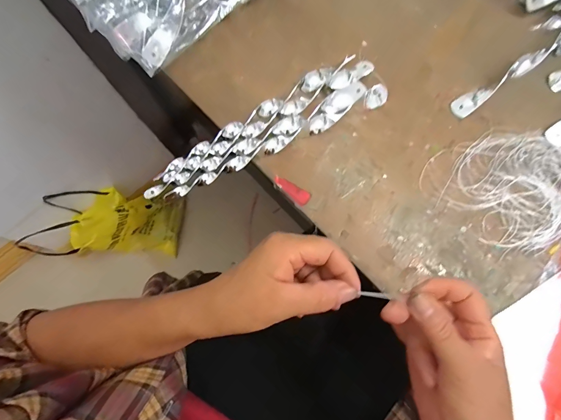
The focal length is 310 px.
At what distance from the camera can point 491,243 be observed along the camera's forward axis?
34.0 centimetres

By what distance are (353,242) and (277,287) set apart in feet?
0.495

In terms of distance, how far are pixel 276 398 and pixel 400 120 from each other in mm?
391

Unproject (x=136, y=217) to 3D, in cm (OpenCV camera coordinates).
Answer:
(-44.7, 2.3, 99.1)

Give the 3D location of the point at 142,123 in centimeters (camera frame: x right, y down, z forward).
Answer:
(-39.6, -24.9, 91.1)

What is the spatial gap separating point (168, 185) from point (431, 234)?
306 mm

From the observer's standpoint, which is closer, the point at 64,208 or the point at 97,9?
the point at 97,9

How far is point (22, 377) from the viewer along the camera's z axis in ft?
0.709

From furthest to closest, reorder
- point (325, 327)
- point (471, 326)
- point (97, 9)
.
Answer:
point (325, 327)
point (97, 9)
point (471, 326)

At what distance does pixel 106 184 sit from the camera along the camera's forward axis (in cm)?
93.7

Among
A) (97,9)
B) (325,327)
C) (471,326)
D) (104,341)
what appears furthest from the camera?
(325,327)

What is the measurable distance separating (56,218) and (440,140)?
932 mm

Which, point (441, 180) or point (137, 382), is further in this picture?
point (441, 180)

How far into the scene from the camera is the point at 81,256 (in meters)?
1.065

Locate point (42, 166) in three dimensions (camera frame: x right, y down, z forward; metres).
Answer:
(-0.591, -0.107, 0.799)

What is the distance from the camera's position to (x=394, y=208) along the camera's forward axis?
357 millimetres

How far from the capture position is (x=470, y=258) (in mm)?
337

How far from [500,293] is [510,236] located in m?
0.065

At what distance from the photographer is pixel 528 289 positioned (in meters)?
0.323

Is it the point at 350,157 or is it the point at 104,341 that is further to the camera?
the point at 350,157

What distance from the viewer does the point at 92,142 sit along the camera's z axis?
85.6 centimetres

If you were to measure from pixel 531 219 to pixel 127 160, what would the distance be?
0.965 m

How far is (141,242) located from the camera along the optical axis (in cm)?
106.8
